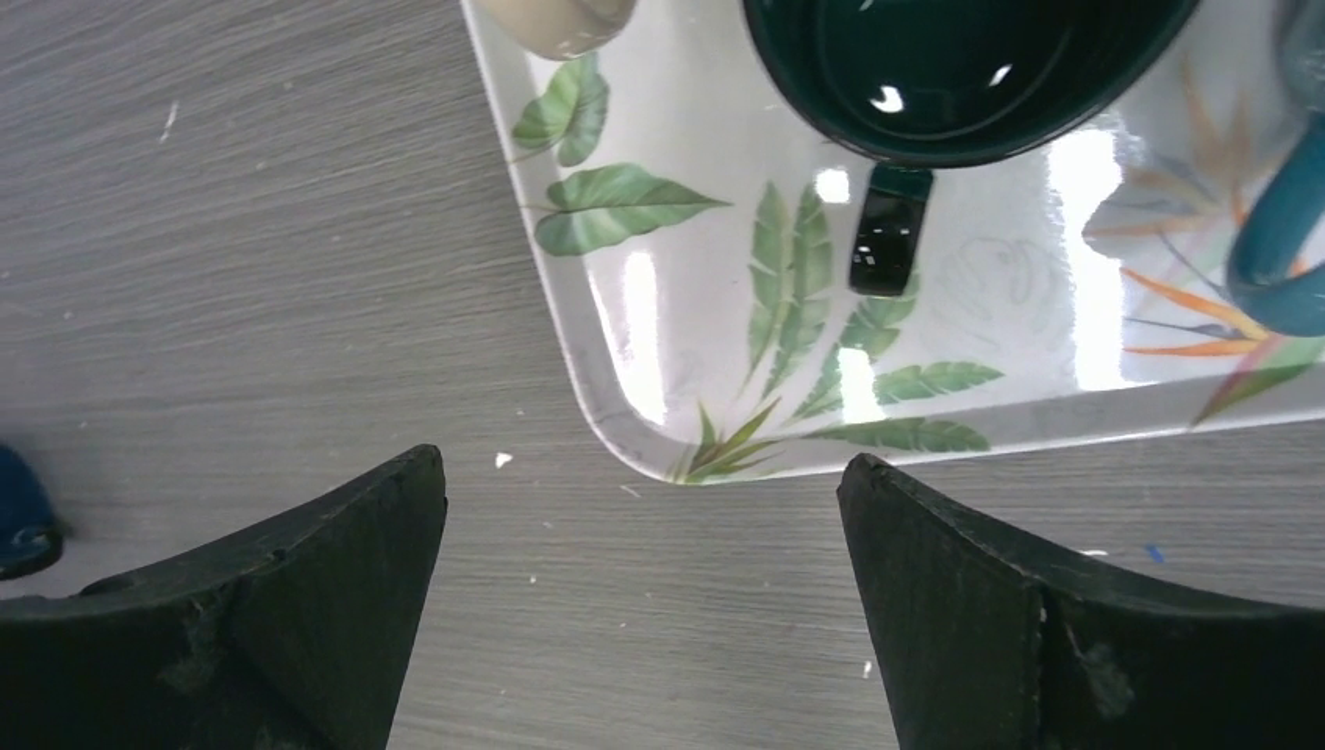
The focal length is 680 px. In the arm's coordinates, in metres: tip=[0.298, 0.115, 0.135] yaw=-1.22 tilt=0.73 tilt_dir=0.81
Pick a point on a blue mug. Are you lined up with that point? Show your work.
Blue mug: at (1282, 297)
Spot straight below the gripper: (758, 363)
Offset right in the picture ≈ 0.121 m
Offset up in the picture ≈ 0.038 m
Picture right, in the arm's axes = (cos(yaw), sin(yaw)) = (cos(-1.22), sin(-1.22)) = (0.344, -0.939)
Picture up, in the arm's axes = (-sin(yaw), cos(yaw)) = (0.939, 0.344)
Move = offset right × picture right + offset up × picture up = 0.121 × (0.344, -0.939) + 0.038 × (0.939, 0.344) = (0.077, -0.101) m
Target = tip + move = (0.298, 0.115) + (0.077, -0.101) = (0.375, 0.014) m
Length of the move = √(0.077² + (-0.101)²) = 0.127 m
Lined up (within 0.02 m)? 0.127 ≥ 0.02, so no
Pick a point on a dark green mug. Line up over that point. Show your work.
Dark green mug: at (941, 85)
Spot straight below the gripper: (758, 363)
Offset right in the picture ≈ 0.056 m
Offset up in the picture ≈ 0.094 m
Picture right, in the arm's axes = (cos(yaw), sin(yaw)) = (cos(-1.22), sin(-1.22)) = (0.344, -0.939)
Picture up, in the arm's axes = (-sin(yaw), cos(yaw)) = (0.939, 0.344)
Move = offset right × picture right + offset up × picture up = 0.056 × (0.344, -0.939) + 0.094 × (0.939, 0.344) = (0.108, -0.020) m
Target = tip + move = (0.298, 0.115) + (0.108, -0.020) = (0.406, 0.095) m
Length of the move = √(0.108² + (-0.020)²) = 0.110 m
Lined up to begin with (within 0.02 m)? 0.110 ≥ 0.02, so no
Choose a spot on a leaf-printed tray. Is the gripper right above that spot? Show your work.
Leaf-printed tray: at (1060, 336)
Spot straight below the gripper: (758, 363)
Offset right in the picture ≈ 0.099 m
Offset up in the picture ≈ 0.016 m
Picture right, in the arm's axes = (cos(yaw), sin(yaw)) = (cos(-1.22), sin(-1.22)) = (0.344, -0.939)
Picture up, in the arm's axes = (-sin(yaw), cos(yaw)) = (0.939, 0.344)
Move = offset right × picture right + offset up × picture up = 0.099 × (0.344, -0.939) + 0.016 × (0.939, 0.344) = (0.049, -0.087) m
Target = tip + move = (0.298, 0.115) + (0.049, -0.087) = (0.347, 0.028) m
Length of the move = √(0.049² + (-0.087)²) = 0.100 m
Lined up (within 0.02 m)? 0.100 ≥ 0.02, so no
